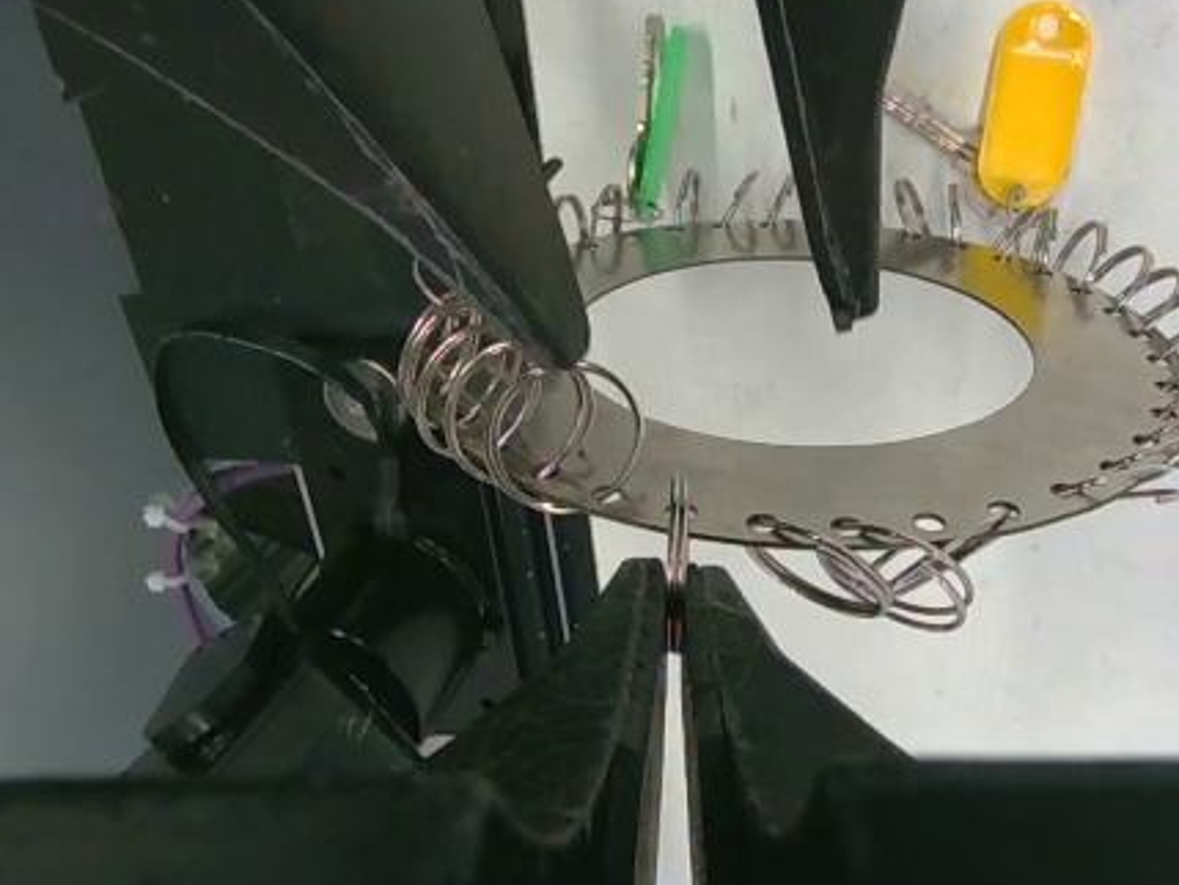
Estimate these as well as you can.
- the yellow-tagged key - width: 2.2 centimetres.
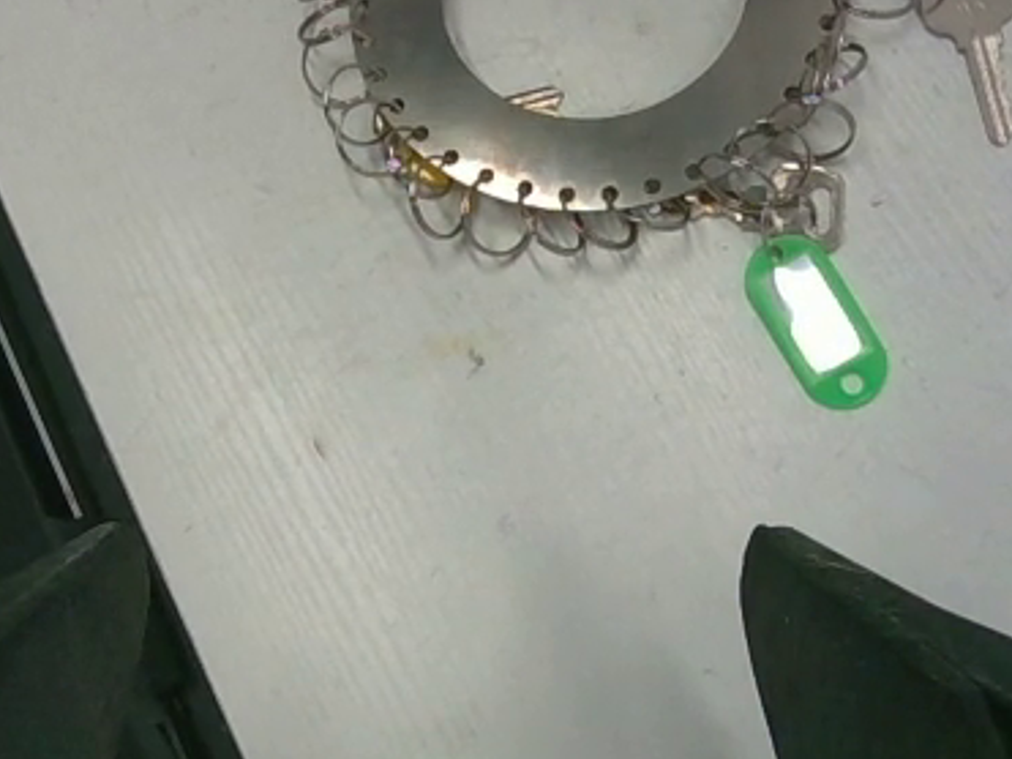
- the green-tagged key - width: 2.2 centimetres.
